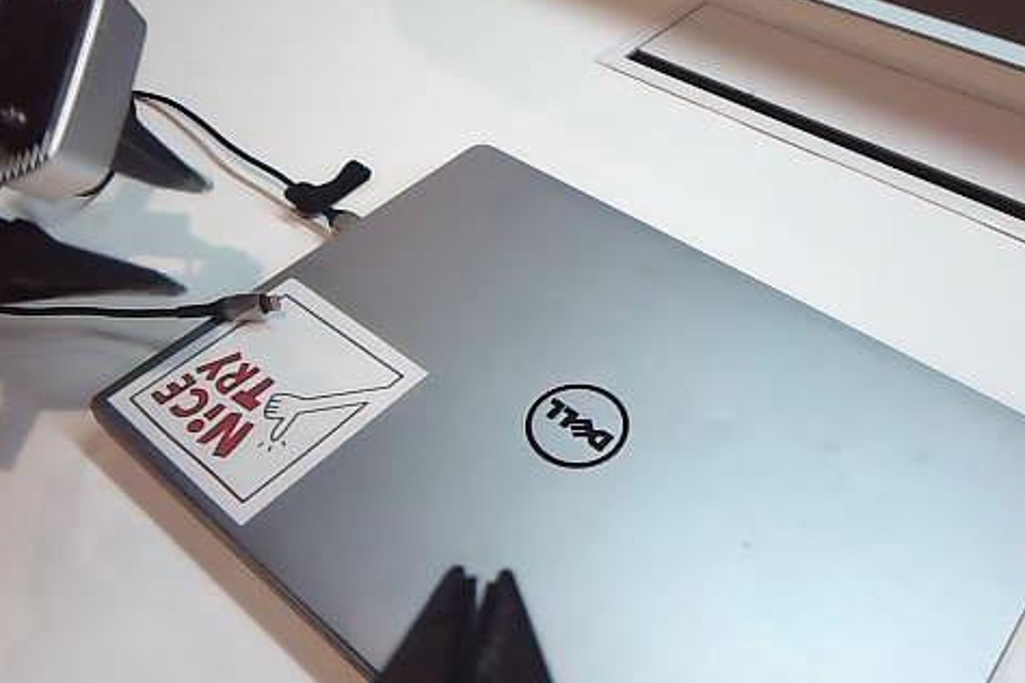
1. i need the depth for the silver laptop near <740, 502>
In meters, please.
approximately 0.357 meters
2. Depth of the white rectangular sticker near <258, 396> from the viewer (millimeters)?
approximately 396 millimeters
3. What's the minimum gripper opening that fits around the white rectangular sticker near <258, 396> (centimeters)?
approximately 9.1 centimeters
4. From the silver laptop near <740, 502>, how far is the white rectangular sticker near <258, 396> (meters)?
approximately 0.194 meters
